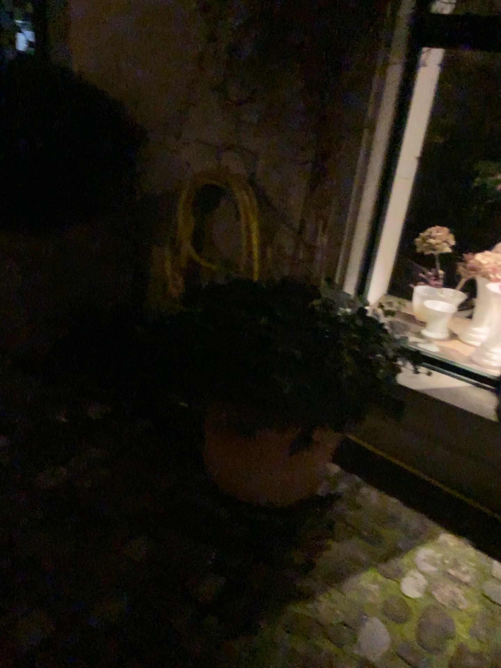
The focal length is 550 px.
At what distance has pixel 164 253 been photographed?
2498mm

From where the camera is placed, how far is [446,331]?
2412mm

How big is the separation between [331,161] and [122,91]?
1.08 metres

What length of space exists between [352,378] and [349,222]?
27.3 inches

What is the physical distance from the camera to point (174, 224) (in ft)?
7.91

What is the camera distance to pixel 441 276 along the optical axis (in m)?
2.45

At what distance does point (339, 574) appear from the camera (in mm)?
1604

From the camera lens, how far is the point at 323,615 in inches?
58.1

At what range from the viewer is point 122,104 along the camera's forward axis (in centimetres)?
241

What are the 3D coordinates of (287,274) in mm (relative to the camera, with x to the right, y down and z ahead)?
(145, -204, 2125)

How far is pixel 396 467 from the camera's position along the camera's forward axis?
2.07 m

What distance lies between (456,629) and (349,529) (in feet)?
1.30

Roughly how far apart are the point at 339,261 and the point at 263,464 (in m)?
0.83

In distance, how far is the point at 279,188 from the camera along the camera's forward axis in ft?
6.61

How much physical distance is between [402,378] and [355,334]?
0.39 m

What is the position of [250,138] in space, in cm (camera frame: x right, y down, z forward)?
(0, -68, 200)

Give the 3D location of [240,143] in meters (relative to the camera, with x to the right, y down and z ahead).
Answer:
(-0.03, -0.67, 2.03)

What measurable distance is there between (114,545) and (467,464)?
3.99 feet
